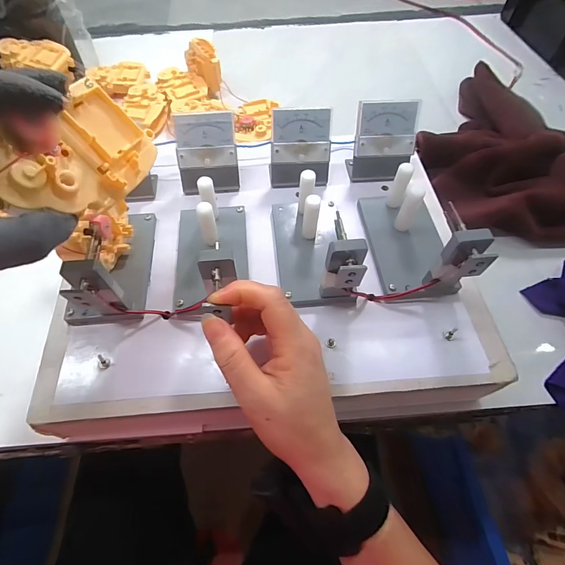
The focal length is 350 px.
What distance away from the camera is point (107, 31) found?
703mm

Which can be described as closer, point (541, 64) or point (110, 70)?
point (110, 70)

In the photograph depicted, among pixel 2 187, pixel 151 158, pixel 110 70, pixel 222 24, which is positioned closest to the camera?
pixel 2 187

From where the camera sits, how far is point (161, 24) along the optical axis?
733 millimetres

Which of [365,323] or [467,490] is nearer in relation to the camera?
[365,323]

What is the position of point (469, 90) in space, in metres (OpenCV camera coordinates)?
(0.308, -0.318, 0.582)

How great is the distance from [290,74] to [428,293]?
0.526 m

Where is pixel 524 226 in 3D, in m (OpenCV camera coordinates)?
(0.299, -0.071, 0.445)

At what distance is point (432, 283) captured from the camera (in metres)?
0.316

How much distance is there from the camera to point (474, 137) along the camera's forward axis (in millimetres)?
483

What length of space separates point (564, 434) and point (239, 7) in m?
1.223

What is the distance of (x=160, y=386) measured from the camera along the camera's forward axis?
0.975 feet

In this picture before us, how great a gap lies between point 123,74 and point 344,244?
556mm

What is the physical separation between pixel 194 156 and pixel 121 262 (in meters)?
0.136

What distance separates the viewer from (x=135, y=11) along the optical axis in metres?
0.757

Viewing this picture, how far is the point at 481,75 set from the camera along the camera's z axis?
1.818 feet

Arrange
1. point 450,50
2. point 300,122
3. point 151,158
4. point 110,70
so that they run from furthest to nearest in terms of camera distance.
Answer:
point 450,50
point 110,70
point 300,122
point 151,158

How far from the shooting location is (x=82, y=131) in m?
0.202

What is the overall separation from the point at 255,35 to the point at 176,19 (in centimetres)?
19.3

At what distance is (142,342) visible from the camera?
0.308m

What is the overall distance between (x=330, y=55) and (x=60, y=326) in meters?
0.661

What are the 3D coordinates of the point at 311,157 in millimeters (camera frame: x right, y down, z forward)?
(31, -136, 375)

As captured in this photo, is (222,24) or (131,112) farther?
(222,24)
